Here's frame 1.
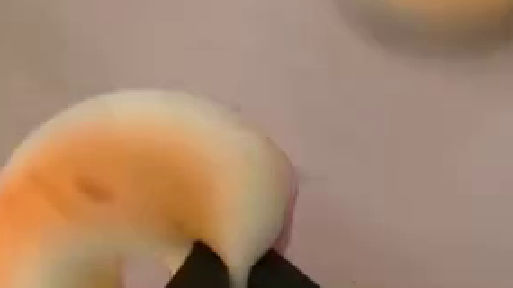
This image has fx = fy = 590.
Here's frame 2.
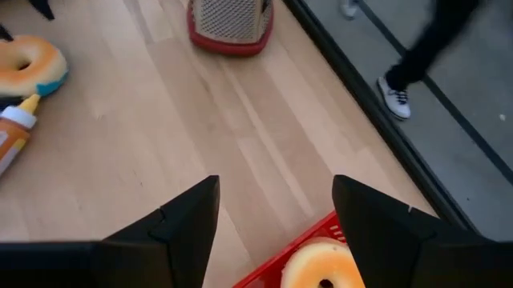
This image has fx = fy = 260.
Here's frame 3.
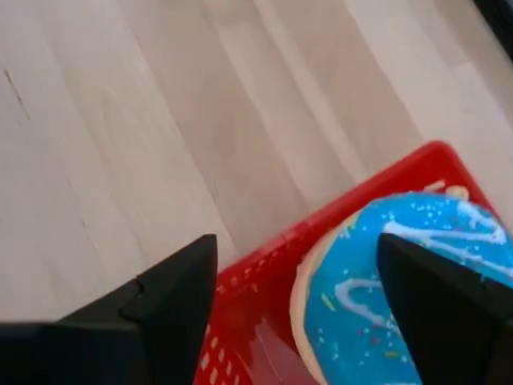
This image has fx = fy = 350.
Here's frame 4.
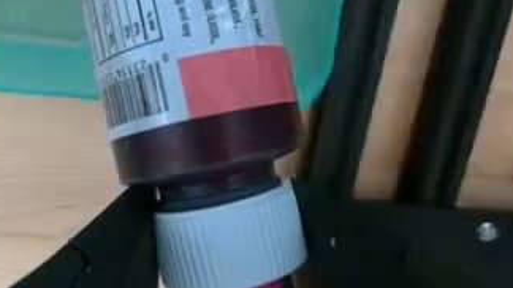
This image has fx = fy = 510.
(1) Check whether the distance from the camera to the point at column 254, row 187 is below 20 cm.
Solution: yes
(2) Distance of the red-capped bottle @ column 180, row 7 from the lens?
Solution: approximately 8.2 cm
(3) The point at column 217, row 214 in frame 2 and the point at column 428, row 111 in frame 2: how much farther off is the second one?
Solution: approximately 139.3 cm
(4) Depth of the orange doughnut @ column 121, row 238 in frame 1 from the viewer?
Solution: approximately 11.5 cm
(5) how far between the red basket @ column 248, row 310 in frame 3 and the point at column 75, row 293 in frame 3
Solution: approximately 8.9 cm
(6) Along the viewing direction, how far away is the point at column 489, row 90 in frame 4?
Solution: approximately 26.4 cm
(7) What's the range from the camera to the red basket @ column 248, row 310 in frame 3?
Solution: approximately 18.6 cm
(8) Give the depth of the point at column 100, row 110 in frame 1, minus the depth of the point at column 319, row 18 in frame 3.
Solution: -11.6 cm
